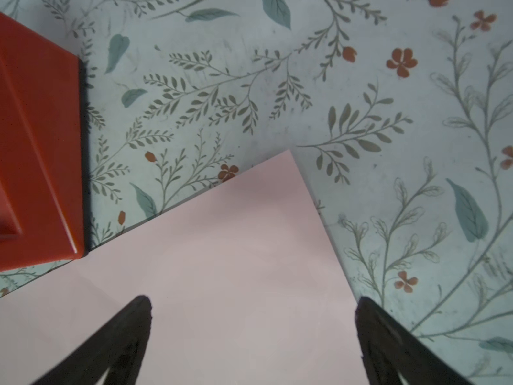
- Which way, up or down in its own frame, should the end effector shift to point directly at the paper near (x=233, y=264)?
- down
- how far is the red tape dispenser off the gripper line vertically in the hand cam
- up 60 mm
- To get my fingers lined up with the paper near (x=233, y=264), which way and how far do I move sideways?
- left 13 mm
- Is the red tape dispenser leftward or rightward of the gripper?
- left
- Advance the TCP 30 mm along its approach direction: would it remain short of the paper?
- yes
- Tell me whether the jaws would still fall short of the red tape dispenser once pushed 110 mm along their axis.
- no
